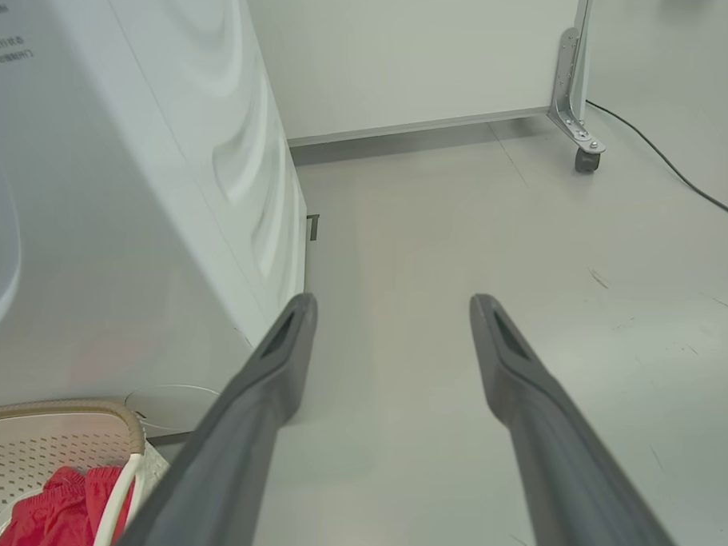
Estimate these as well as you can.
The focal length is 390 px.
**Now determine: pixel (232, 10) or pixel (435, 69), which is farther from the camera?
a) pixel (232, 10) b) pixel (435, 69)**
b

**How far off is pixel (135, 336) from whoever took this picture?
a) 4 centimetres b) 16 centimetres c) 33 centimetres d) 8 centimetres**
c

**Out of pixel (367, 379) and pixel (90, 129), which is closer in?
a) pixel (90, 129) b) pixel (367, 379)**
a

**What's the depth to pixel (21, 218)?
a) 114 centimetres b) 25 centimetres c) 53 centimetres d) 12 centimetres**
b

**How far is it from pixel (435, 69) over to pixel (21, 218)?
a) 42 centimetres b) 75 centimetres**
b

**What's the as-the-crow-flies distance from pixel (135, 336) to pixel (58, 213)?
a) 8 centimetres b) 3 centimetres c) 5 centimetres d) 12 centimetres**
d

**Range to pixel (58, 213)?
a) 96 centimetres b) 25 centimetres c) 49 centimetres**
b

